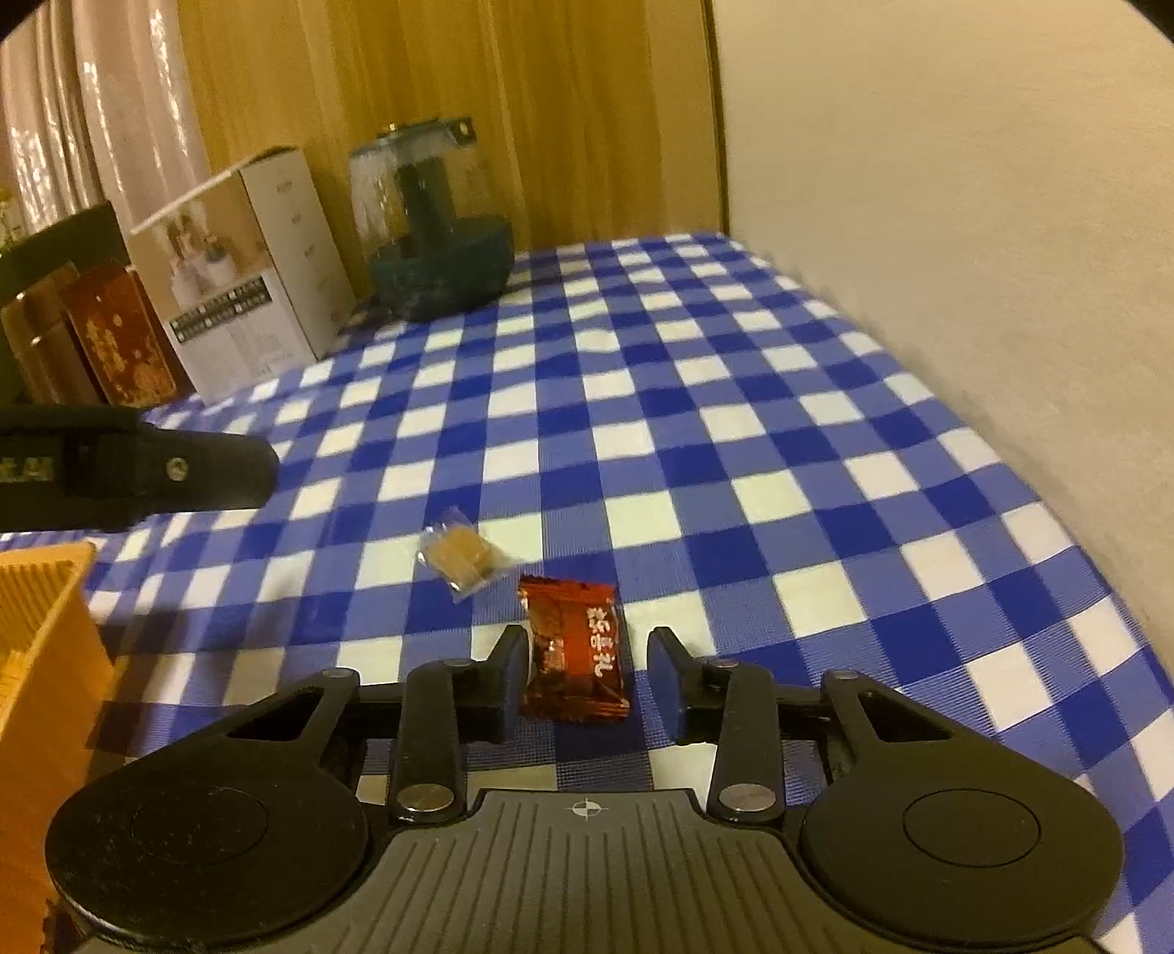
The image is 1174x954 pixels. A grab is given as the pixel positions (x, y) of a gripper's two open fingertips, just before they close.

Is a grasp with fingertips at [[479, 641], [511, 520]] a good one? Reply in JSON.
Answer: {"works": false, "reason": "slips"}

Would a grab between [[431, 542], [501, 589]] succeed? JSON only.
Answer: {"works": true}

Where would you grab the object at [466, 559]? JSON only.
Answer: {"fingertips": [[440, 627], [478, 511]]}

